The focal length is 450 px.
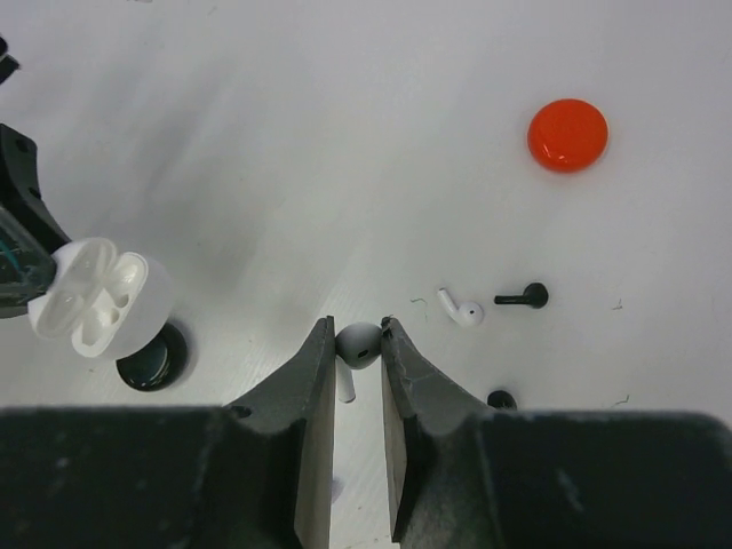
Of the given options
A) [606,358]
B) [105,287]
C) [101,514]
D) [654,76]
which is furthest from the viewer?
[654,76]

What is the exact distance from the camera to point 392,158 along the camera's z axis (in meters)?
0.318

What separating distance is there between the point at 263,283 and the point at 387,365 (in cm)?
22.8

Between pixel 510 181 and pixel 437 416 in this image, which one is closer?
pixel 437 416

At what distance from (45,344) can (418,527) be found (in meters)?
0.367

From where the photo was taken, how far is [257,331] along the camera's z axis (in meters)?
0.311

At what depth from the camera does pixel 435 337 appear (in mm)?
291

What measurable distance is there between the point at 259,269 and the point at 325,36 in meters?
0.189

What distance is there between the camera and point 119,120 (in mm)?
362

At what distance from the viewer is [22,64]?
38.8 cm

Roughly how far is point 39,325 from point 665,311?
0.327 m

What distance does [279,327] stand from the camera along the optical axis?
309 mm

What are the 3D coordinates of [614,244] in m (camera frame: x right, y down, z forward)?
(0.159, -0.020, 0.284)

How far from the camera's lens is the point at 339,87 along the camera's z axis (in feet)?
1.100

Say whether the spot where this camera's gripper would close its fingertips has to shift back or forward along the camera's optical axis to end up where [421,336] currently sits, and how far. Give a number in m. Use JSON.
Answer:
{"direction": "forward", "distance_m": 0.143}

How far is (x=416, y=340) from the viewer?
0.960 feet

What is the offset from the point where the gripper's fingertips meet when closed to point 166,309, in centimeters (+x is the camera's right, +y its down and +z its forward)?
(-9.0, -0.1, 5.5)

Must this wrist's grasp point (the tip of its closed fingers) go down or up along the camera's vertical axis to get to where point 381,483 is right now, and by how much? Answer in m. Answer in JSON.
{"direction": "down", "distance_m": 0.114}

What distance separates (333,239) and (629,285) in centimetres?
19.4

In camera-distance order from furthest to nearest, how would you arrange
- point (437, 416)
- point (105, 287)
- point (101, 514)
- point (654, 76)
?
point (654, 76) > point (105, 287) > point (437, 416) > point (101, 514)

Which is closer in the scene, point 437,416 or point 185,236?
point 437,416

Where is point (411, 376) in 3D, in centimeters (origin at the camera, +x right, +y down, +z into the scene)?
(0.9, 2.1, 9.3)

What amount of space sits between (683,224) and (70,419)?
1.097 feet

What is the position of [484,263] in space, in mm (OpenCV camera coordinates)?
(78, -8, 295)

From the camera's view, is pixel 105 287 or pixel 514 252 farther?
pixel 514 252

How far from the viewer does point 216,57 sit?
35.8cm

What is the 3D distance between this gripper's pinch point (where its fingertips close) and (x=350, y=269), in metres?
0.160
